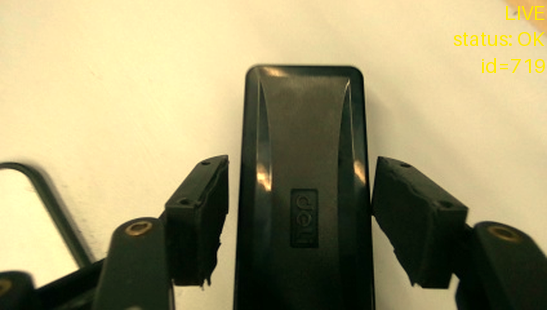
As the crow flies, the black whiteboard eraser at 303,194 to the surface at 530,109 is 131 mm.
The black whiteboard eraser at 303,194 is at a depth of 89 mm.
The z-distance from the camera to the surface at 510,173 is 130 mm.
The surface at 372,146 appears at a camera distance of 135 mm.
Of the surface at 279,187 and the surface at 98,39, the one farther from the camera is the surface at 98,39.
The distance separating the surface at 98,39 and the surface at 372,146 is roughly 159 mm.
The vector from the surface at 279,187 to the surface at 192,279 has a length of 36 mm.
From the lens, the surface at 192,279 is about 67 mm away.
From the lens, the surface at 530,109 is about 137 mm away.
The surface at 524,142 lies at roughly 133 mm from the camera.
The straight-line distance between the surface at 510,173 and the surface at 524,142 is 18 mm.
